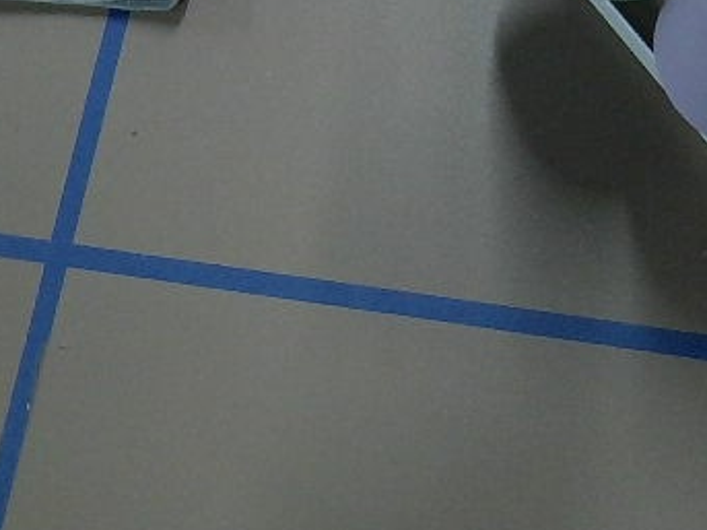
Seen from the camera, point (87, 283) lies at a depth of 41cm.
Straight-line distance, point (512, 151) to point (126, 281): 17cm.
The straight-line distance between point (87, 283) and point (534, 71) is 21cm.
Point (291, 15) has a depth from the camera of 42cm.
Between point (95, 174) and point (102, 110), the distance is 3cm.
